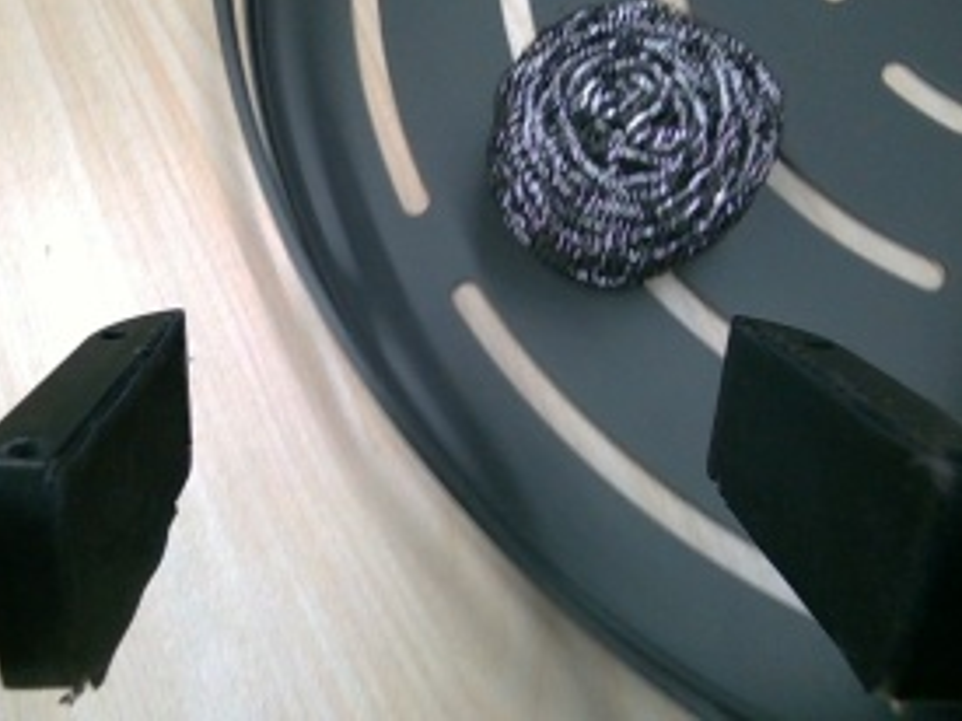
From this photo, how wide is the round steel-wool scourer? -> The round steel-wool scourer is roughly 0.060 m across.
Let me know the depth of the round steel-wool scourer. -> The distance from the camera to the round steel-wool scourer is 0.154 m.
